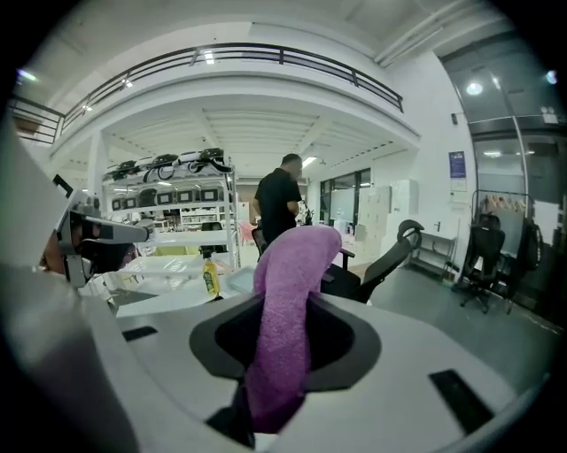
point 371,180 compared to point 380,207, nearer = point 380,207
straight-line distance point 271,141 to point 380,207 (cm) = 278
point 196,262 camera distance (cm) = 160
depth to point 385,169 (cm) = 256
point 271,141 distance from lens (cm) = 271
relative depth point 262,132 wrt point 273,212 (cm) = 112
